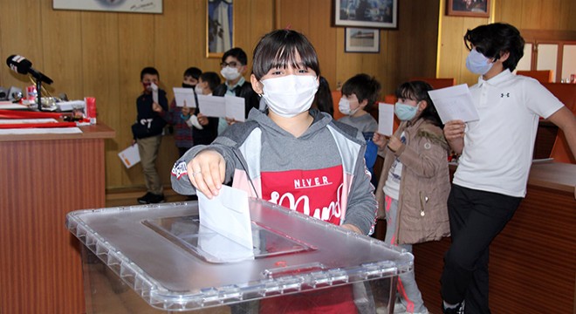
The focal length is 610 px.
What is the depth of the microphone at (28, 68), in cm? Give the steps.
Opposite edges: (6, 58), (53, 81)
Real size parallel to the image plane ≈ 42.2 cm
Apparent size = √((53 - 6)² + (81 - 58)²) = 52 px
Depth = focal length · real size / apparent size = 610 · 42.2 / 52 = 495.0 cm
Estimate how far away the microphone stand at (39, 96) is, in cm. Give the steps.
Opposite edges: (38, 79), (38, 110)
Real size parallel to the image plane ≈ 23.9 cm
Apparent size = 110 - 79 = 31 px
Depth = focal length · real size / apparent size = 610 · 23.9 / 31 = 470.3 cm
